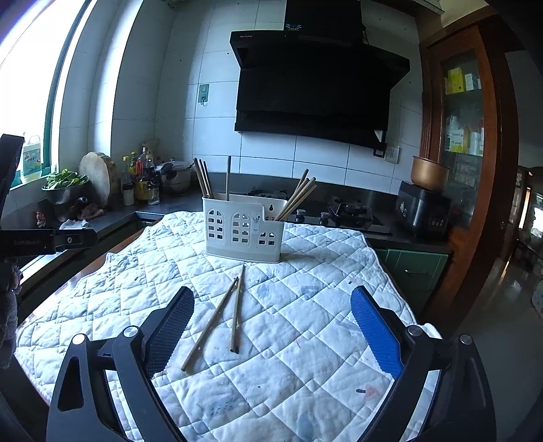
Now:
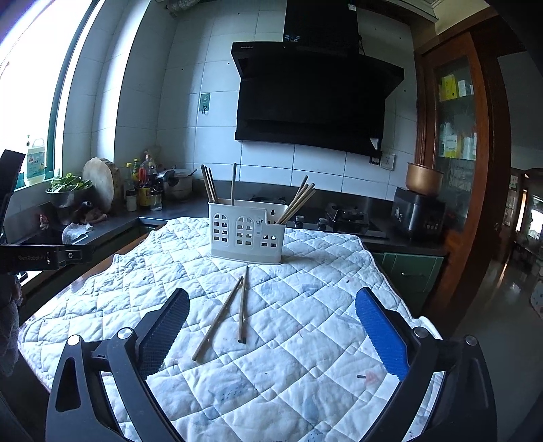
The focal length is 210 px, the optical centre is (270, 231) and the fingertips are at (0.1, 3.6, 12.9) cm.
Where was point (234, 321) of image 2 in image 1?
[227, 327]
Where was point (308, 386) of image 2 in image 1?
[303, 401]
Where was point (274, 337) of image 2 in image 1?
[269, 345]
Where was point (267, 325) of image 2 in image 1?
[262, 332]
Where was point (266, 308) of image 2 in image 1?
[262, 313]
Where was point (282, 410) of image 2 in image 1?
[274, 427]
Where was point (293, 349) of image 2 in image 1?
[289, 359]
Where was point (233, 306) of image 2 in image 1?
[227, 310]
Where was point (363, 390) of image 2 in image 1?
[362, 405]
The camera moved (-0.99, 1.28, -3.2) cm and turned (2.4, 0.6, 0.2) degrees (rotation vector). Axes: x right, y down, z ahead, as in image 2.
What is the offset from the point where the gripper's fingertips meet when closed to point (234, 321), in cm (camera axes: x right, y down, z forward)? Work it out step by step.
Match in image 1: (227, 327)
Lens distortion: too large to triangulate
Depth by eye: about 32.7 cm
Right of the camera: about -6.0 cm
Down from the camera: about 15.1 cm
Offset = (right, down, depth) - fingertips = (-6.0, 15.1, 32.7) - (0.1, 3.6, 12.9) = (-6.1, 11.5, 19.8) cm
Between the fingers? no
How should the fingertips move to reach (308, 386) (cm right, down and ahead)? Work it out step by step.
Match in image 1: (303, 401)
Lens distortion: too large to triangulate
Depth by eye: about 21.3 cm
Right of the camera: about 4.9 cm
Down from the camera: about 19.9 cm
Offset = (right, down, depth) - fingertips = (4.9, 19.9, 21.3) - (0.1, 3.6, 12.9) = (4.8, 16.3, 8.4) cm
Between the fingers? no
